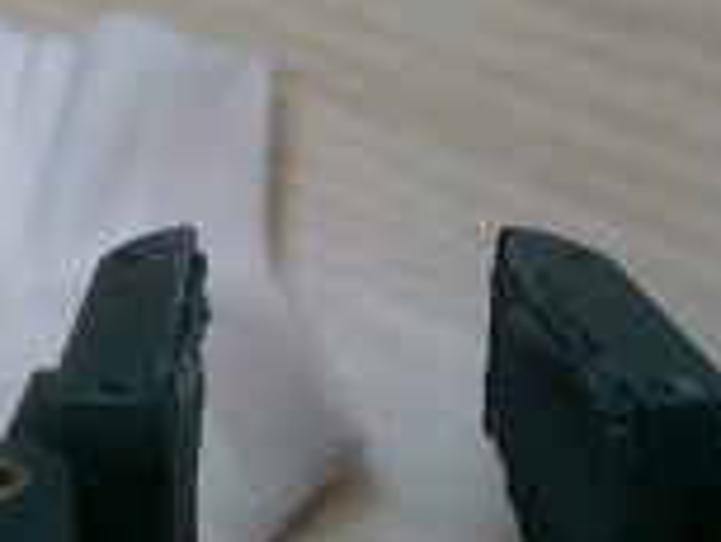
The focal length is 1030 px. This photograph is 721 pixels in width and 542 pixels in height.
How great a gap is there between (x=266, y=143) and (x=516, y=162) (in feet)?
0.123

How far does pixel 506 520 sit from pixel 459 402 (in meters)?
0.016

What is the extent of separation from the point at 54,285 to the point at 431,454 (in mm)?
59

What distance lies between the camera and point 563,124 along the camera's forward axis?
150 millimetres

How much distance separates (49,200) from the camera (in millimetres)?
156

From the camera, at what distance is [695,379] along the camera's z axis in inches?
2.95

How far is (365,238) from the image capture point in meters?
0.146

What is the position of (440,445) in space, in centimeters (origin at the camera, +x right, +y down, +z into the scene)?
(1.0, 2.2, 13.1)

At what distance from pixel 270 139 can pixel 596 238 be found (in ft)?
0.165

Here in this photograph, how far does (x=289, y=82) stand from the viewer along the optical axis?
0.161 m

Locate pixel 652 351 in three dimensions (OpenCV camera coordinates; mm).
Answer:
(21, 6, 78)

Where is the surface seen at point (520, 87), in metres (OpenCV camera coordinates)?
(0.023, -0.027, 0.154)

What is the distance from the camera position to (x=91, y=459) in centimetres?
7.1

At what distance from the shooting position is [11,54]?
172mm

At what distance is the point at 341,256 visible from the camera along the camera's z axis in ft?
0.477

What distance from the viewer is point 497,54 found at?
0.516 ft

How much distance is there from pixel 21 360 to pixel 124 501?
7.1 centimetres

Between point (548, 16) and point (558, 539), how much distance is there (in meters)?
0.097
